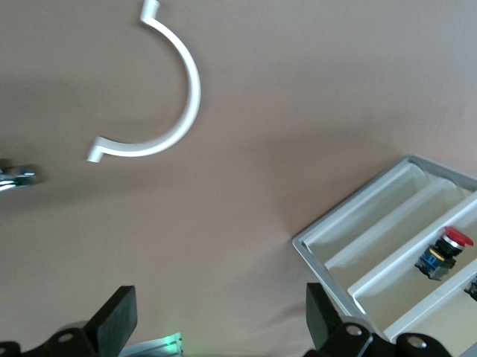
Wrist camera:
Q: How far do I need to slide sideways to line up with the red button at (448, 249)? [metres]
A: Should be 0.306 metres right.
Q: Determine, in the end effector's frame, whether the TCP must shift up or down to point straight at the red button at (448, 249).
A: It's down.
